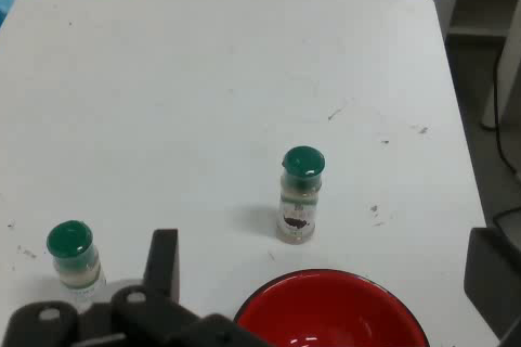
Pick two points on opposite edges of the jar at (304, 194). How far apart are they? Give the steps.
Physical size ≈ 3.4 cm
Opposite edges: (280, 192), (318, 196)
Apparent size = √((318 - 280)² + (196 - 192)²) = 38 px
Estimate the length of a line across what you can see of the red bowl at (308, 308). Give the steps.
Physical size ≈ 13.3 cm
Opposite edges: (236, 315), (405, 307)
Apparent size = √((405 - 236)² + (315 - 307)²) = 169 px
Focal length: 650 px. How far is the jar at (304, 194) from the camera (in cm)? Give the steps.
Depth = focal length × physical size / apparent size = 650 × 3.4 / 38 = 58.2 cm
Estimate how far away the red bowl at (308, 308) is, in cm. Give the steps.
Depth = focal length × physical size / apparent size = 650 × 13.3 / 169 = 51.2 cm
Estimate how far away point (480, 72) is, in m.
1.621
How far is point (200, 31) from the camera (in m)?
0.869
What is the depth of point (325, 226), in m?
0.648
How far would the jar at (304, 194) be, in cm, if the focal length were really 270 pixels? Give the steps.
Depth = focal length × physical size / apparent size = 270 × 3.4 / 38 = 24.2 cm
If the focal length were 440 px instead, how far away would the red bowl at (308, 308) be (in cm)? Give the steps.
Depth = focal length × physical size / apparent size = 440 × 13.3 / 169 = 34.6 cm
